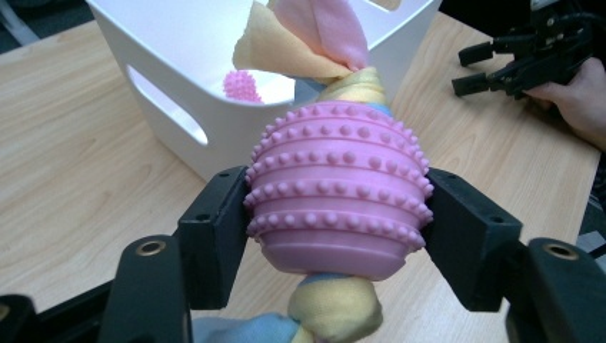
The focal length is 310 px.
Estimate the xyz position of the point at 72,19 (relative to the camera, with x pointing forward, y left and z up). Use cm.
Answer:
(133.6, 99.9, 66.1)

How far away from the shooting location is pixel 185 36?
0.944ft

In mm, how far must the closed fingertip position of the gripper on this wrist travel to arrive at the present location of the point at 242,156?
93

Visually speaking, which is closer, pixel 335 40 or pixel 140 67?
pixel 335 40

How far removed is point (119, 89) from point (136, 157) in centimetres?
9.9

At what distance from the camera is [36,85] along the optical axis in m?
0.33

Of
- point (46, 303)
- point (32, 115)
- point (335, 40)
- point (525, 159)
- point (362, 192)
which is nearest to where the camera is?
point (362, 192)

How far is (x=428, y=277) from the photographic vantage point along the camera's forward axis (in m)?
0.27

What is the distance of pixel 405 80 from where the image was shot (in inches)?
15.93

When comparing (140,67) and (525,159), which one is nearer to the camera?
(140,67)

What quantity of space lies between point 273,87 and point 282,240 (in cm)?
31.4

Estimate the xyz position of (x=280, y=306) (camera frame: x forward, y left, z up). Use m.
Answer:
(0.241, 0.016, -0.106)

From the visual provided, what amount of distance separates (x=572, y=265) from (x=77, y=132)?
0.37 m

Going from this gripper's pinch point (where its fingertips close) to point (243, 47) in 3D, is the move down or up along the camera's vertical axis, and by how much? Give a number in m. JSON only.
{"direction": "up", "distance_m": 0.043}

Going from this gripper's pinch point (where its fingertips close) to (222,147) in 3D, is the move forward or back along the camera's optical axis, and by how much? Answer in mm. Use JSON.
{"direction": "forward", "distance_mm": 80}

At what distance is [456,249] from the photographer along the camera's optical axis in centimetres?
7.3

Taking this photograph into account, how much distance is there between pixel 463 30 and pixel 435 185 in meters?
0.52

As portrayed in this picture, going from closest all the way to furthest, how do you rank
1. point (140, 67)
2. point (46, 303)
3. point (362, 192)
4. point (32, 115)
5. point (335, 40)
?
1. point (362, 192)
2. point (335, 40)
3. point (140, 67)
4. point (46, 303)
5. point (32, 115)

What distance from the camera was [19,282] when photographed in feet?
0.75

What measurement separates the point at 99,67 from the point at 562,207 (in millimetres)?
533

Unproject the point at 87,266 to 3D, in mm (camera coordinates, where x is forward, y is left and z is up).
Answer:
(239, 166, -74)

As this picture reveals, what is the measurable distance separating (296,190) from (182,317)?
1.22 inches

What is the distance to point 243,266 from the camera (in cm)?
25.3

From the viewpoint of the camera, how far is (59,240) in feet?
0.81

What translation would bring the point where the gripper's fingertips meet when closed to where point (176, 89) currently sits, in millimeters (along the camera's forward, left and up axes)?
(62, 82, 53)

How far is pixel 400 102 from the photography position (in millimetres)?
382

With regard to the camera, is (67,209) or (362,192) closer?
(362,192)
